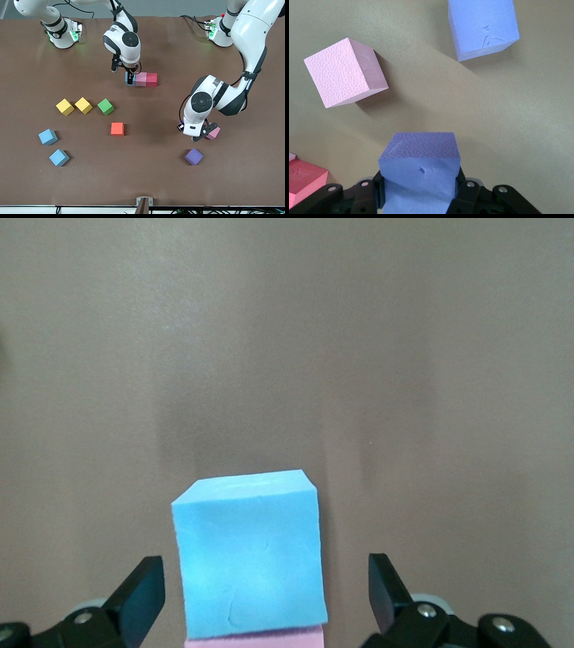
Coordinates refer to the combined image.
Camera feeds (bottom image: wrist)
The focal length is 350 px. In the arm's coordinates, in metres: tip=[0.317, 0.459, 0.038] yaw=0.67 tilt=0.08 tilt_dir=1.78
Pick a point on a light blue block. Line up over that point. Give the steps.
Light blue block: pixel (248, 562)
Where the gripper would land: (266, 560)
Offset right in the picture: about -0.007 m
Offset up in the picture: about 0.008 m
Picture right, in the arm's axes = (cos(yaw), sin(yaw)) = (cos(0.67), sin(0.67)) = (0.784, 0.621)
Picture up, in the arm's axes = (-sin(yaw), cos(yaw)) = (-0.621, 0.784)
Move = offset right * picture right + offset up * picture up = -0.007 * (0.784, 0.621) + 0.008 * (-0.621, 0.784) = (-0.010, 0.002) m
Goal = tip + move = (0.317, 0.459) + (-0.010, 0.002) = (0.307, 0.461) m
Length of the move = sqrt((-0.010)^2 + 0.002^2) = 0.010 m
Lined up before moving (within 0.02 m)? 0.010 < 0.02, so yes
